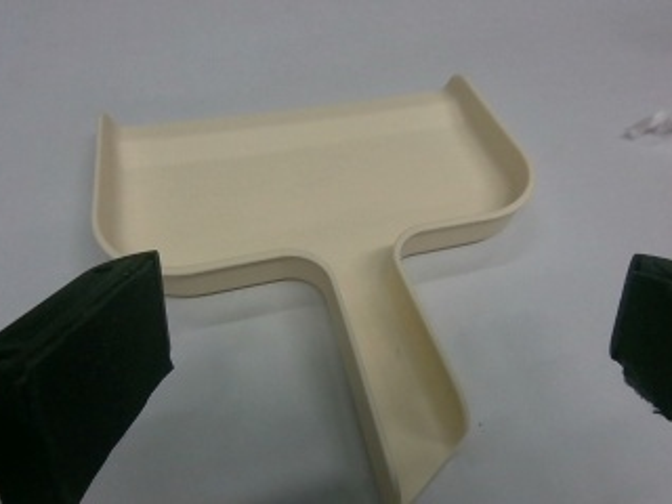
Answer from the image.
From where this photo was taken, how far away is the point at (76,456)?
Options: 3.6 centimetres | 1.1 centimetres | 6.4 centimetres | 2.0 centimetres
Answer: 6.4 centimetres
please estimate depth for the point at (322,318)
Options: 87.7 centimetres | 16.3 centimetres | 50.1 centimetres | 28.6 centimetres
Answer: 16.3 centimetres
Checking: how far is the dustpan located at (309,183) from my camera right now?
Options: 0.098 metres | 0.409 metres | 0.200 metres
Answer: 0.200 metres
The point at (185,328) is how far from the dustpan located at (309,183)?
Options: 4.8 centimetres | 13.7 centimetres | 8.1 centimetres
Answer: 8.1 centimetres
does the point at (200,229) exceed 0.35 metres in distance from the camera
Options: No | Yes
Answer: No
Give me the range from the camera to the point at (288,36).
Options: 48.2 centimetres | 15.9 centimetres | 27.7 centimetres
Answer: 27.7 centimetres
